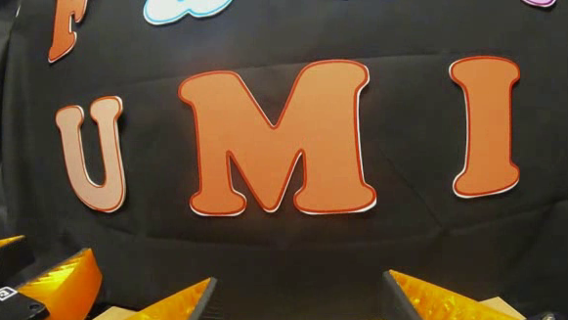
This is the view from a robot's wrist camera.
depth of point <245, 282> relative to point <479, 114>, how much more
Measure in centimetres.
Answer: About 17 centimetres.
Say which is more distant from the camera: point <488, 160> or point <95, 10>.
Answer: Point <95, 10>.
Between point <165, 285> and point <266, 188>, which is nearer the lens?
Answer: Point <266, 188>.
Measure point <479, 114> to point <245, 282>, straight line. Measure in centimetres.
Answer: About 62 centimetres.
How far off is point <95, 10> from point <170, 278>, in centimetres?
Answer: About 78 centimetres.
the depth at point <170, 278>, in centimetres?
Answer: About 68 centimetres.
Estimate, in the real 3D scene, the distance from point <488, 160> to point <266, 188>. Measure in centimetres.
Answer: About 43 centimetres.
